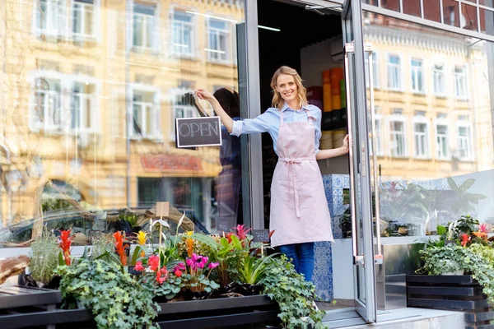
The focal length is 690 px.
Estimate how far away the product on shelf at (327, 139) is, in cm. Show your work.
Edges: (326, 130), (326, 149)
True span ≈ 21.2 cm
Span in the image = 149 − 130 = 19 px
Distance from the camera = focal length × true span ÷ span in the image = 690 × 21.2 ÷ 19 = 769.9 cm
